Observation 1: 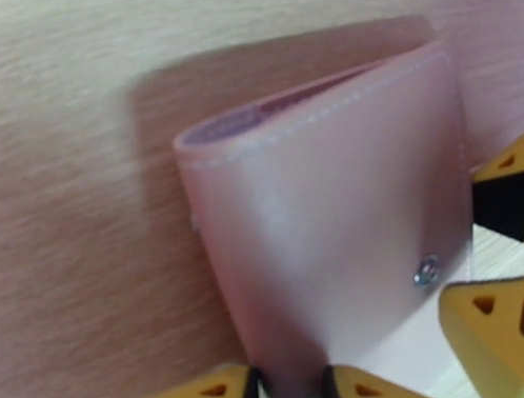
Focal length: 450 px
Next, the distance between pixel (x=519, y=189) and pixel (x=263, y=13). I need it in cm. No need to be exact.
8 cm
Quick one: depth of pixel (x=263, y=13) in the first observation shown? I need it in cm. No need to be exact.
8 cm
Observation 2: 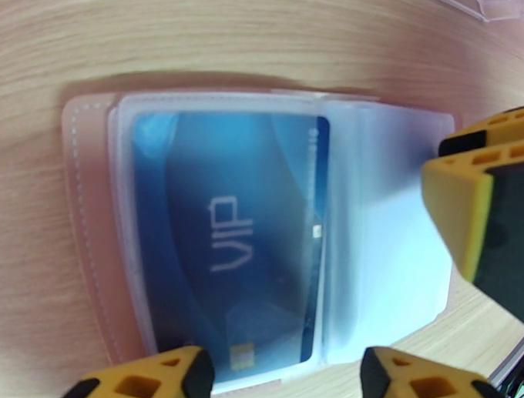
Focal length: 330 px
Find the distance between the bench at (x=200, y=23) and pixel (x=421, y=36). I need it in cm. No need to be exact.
10 cm
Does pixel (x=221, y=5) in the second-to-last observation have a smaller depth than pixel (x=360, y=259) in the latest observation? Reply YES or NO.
YES
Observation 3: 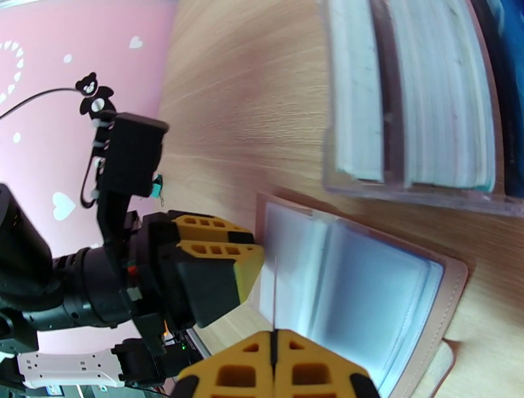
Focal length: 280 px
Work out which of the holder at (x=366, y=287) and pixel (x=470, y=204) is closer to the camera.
Pixel (x=470, y=204)
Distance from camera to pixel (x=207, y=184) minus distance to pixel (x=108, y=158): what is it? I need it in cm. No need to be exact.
19 cm
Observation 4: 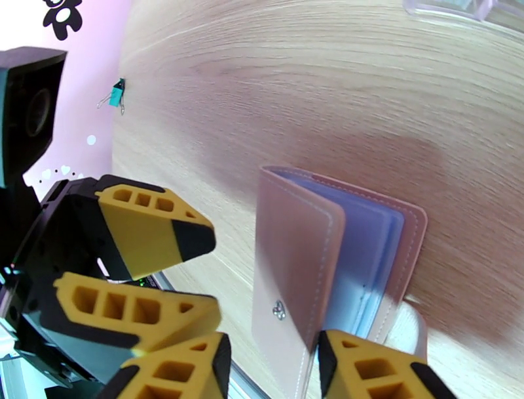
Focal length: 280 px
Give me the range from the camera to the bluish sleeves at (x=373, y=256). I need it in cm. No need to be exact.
10 cm
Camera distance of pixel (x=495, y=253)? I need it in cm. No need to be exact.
7 cm
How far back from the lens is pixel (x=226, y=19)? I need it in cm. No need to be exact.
16 cm
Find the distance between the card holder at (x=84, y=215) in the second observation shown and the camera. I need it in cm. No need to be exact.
8 cm
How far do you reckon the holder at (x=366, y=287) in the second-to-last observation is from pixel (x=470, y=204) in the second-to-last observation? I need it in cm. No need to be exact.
7 cm
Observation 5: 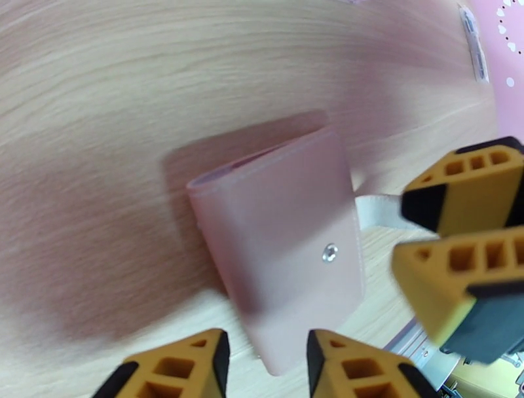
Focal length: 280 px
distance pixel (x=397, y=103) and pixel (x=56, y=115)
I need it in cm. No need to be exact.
19 cm
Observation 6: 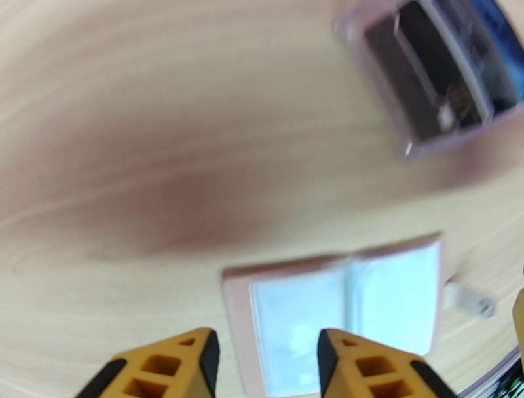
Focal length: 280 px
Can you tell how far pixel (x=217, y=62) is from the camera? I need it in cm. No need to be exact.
15 cm
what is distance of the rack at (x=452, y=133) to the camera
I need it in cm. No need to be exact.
13 cm
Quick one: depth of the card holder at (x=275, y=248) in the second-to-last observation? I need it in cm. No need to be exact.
10 cm
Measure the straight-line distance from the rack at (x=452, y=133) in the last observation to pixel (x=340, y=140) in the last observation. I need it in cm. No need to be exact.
7 cm
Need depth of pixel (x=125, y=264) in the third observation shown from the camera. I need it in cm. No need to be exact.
15 cm
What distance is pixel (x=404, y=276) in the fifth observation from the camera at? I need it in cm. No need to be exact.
9 cm
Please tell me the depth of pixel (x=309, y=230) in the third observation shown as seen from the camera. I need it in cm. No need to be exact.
18 cm
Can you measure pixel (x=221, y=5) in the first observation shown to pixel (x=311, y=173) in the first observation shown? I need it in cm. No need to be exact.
4 cm
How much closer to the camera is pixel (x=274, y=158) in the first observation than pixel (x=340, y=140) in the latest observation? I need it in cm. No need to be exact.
9 cm
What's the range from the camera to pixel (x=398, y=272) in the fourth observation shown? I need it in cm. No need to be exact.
10 cm
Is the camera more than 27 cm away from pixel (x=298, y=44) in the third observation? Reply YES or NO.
NO
